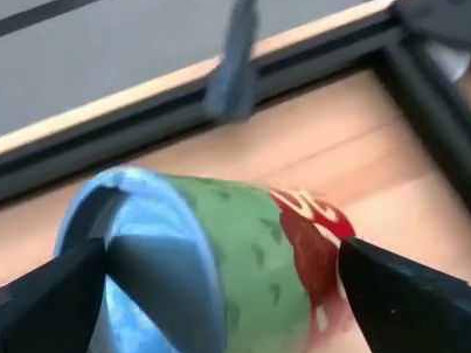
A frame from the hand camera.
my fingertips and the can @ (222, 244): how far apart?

Approximately 2.3 cm.

